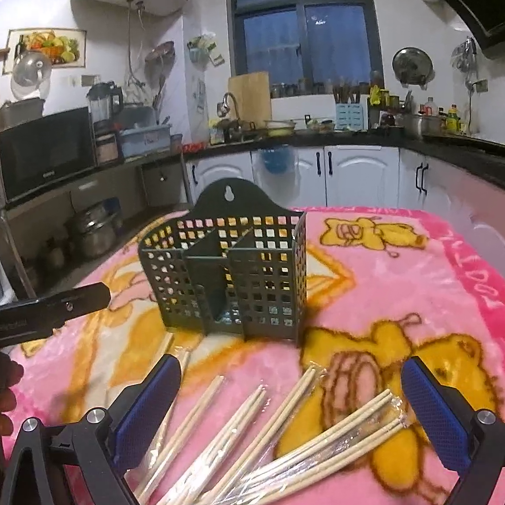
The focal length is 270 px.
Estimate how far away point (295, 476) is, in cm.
15.5
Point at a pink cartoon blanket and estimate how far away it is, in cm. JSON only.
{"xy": [395, 285], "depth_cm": 36.1}
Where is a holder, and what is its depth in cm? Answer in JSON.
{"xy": [203, 269], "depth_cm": 27.2}
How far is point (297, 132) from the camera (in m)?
1.499
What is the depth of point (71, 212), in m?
1.041
